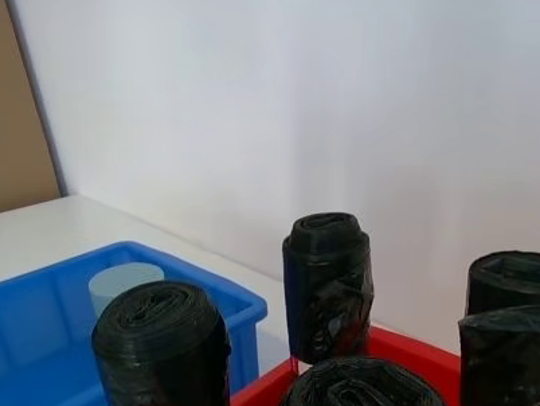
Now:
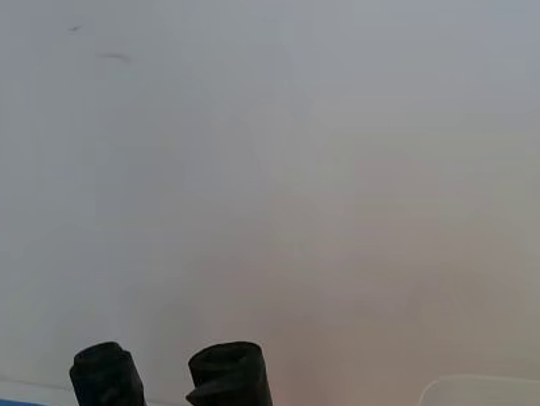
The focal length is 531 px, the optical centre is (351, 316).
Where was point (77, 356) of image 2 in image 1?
[298, 224]
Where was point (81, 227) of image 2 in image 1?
[318, 71]
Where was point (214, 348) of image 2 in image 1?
[510, 256]
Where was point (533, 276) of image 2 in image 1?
out of view
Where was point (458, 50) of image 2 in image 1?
out of view
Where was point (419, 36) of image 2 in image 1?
out of view
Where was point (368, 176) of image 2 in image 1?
out of view
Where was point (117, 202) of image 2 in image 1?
[373, 36]
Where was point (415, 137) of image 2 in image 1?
out of view
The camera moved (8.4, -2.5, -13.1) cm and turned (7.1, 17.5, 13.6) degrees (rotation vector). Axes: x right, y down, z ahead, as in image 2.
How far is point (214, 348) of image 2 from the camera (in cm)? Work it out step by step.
Same point in image 1: (510, 256)
Lens distortion: small
Corrected for the turn = (510, 256) rotated by (-7.1, -17.5, -13.6) degrees = (334, 308)
Disparity in x = 334 - 214 = 120 px
Pixels from centre = 334 - 351 = -17 px
Depth = (focal length * move right - pixels from centre * move ahead) / disparity = (531 * 8.4 - (-17) * (-13.1)) / 120 = (4460.4 - 222.7) / 120 = 4237.7 / 120 = 35.3 cm
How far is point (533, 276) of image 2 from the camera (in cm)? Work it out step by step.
Same point in image 1: out of view, so can't triangulate
Depth by eye ≈ 40.9 cm
